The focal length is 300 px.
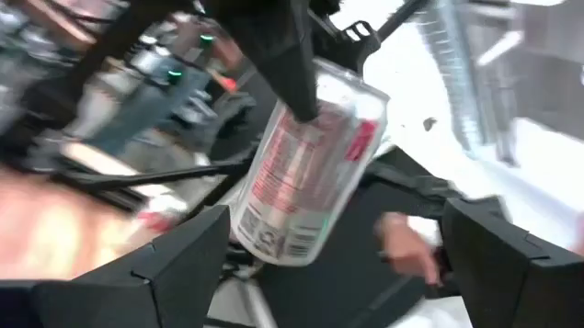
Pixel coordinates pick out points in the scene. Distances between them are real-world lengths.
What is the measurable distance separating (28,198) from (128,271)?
1.846 ft

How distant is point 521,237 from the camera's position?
74mm

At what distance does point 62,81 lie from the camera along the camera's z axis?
0.459 metres

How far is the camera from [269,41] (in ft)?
0.504

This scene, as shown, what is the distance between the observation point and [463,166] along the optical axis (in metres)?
2.943

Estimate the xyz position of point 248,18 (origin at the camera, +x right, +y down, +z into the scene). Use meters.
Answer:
(-0.023, -0.077, 0.158)

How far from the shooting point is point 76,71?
45.9 cm

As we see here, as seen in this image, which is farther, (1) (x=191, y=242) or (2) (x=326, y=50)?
(2) (x=326, y=50)

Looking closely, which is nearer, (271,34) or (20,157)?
(271,34)

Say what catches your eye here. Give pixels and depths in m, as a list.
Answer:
- can [306,174]: 0.158 m

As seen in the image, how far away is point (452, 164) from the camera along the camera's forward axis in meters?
2.994

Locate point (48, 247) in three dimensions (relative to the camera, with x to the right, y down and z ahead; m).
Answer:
(-0.358, 0.123, 0.435)

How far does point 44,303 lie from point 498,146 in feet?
11.488

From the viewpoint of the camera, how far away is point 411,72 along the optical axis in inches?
114.22

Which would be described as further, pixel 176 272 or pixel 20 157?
pixel 20 157

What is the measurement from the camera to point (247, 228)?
6.80 inches

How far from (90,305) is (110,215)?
64.6cm

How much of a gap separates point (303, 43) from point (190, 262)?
0.115 metres
